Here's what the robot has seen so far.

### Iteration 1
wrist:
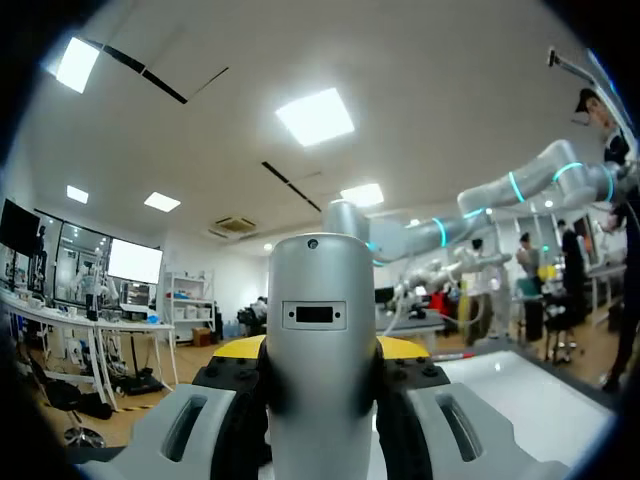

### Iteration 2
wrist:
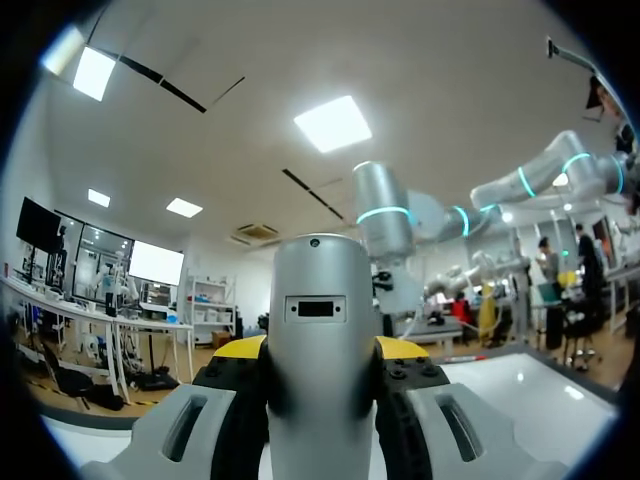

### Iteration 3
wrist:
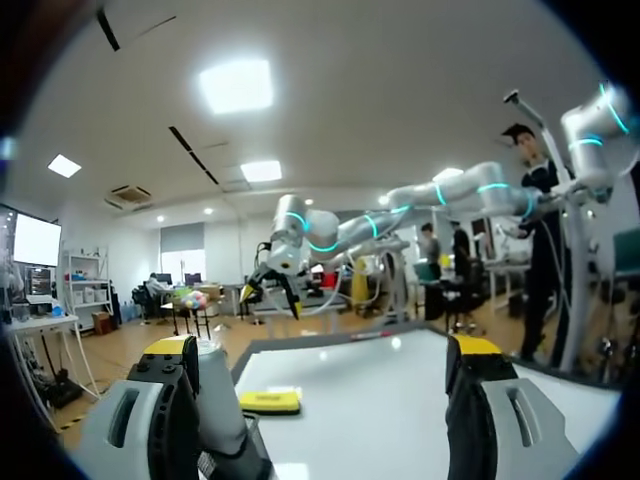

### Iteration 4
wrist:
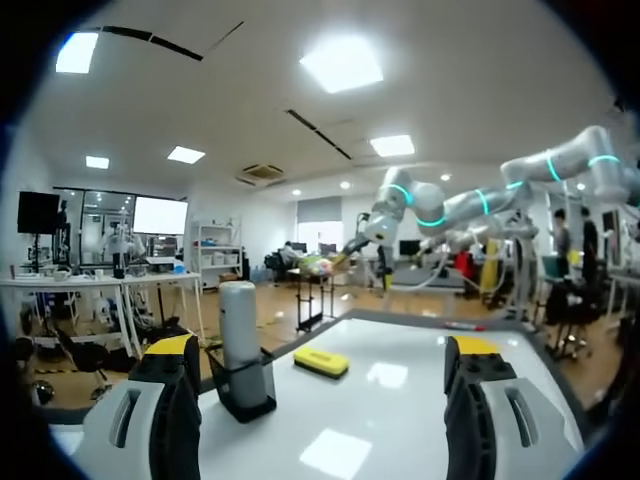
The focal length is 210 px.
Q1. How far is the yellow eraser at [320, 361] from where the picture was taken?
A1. 0.36 metres.

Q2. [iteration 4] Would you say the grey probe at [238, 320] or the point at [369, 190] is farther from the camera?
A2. The point at [369, 190].

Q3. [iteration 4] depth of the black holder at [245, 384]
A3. 0.21 metres.

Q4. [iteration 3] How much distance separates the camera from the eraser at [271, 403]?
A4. 0.28 metres.

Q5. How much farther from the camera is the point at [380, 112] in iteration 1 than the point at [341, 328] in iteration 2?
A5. 1.68 metres.

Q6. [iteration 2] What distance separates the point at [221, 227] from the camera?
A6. 4.09 metres.

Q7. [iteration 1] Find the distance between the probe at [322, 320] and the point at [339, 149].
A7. 2.55 metres.

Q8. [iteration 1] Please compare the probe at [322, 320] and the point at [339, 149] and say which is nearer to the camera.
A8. The probe at [322, 320].

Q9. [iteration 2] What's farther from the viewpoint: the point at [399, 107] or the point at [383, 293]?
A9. The point at [399, 107].

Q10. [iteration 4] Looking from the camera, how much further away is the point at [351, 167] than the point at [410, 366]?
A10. 3.65 metres.

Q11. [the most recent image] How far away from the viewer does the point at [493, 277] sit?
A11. 2.61 metres.

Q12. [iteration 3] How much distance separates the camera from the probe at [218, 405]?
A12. 0.13 metres.

